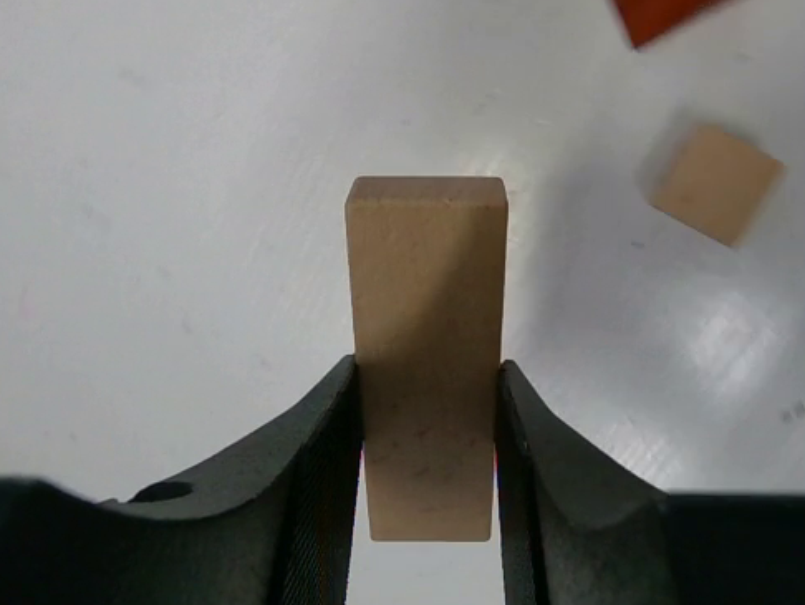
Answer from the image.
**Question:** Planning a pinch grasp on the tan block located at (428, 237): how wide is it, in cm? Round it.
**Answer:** 3

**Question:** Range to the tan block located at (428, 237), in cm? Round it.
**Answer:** 12

